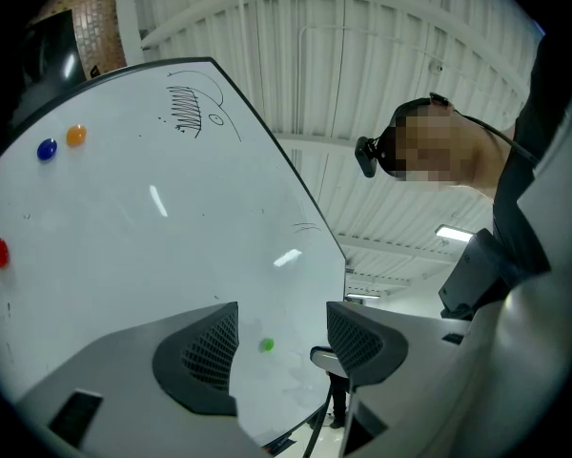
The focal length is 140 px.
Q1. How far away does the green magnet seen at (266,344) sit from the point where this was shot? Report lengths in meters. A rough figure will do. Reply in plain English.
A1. Around 0.26m.

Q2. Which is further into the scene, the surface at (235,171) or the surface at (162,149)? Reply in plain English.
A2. The surface at (235,171) is farther.

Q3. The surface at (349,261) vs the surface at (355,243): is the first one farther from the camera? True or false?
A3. True.

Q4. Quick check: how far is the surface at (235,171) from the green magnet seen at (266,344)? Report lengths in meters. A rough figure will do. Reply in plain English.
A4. Just about 0.38m.

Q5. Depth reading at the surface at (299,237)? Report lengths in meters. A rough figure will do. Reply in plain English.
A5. That's 0.46m.

